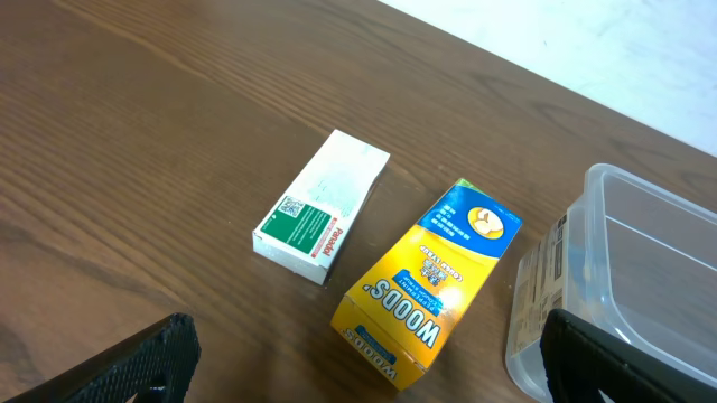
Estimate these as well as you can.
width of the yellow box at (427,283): 5.4 cm
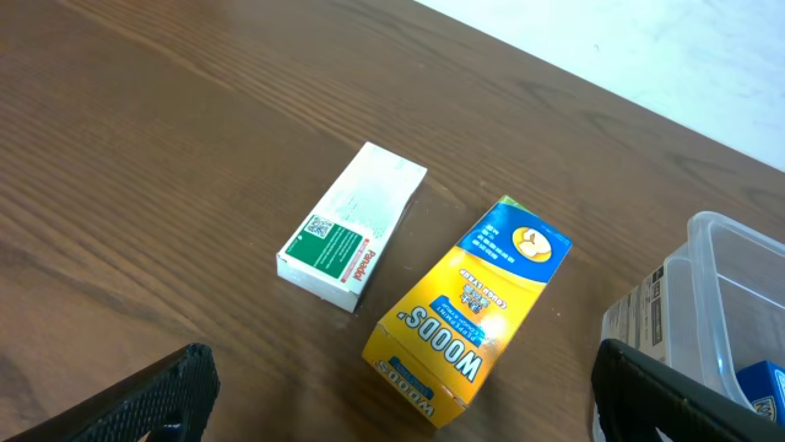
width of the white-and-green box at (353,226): 5.1 cm
